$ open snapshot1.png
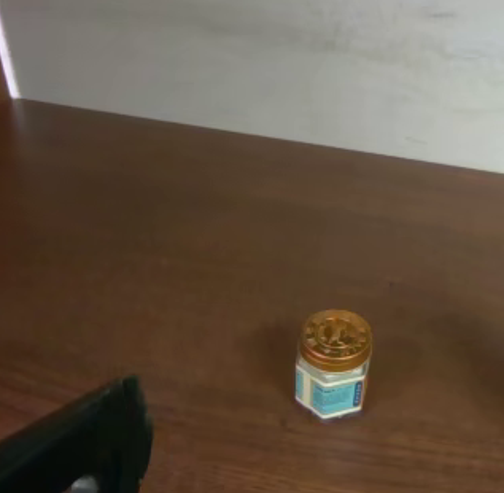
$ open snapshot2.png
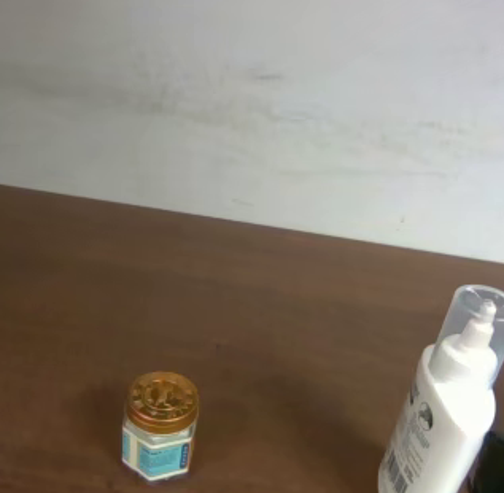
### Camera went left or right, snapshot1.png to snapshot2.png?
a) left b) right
b) right

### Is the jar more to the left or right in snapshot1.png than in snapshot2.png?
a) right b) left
a) right

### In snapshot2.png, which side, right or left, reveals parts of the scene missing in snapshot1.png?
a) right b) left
a) right

